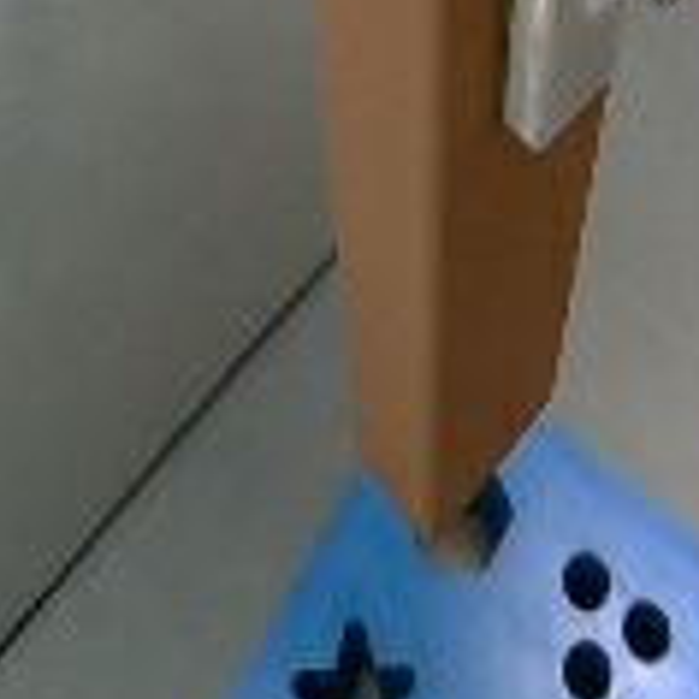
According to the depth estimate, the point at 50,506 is 0.430 meters from the camera.
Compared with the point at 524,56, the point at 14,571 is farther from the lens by 0.291 meters.
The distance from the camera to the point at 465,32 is 0.129 meters.
